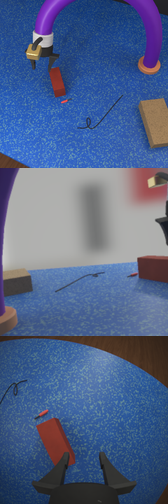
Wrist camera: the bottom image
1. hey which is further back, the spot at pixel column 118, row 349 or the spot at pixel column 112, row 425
the spot at pixel column 118, row 349
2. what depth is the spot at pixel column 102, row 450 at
23.7cm
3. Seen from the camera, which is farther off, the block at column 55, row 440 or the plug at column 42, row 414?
the plug
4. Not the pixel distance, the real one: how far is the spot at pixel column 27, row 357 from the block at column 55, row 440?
28.5cm
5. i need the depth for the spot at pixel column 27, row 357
22.1cm
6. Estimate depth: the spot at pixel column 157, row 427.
26.2cm
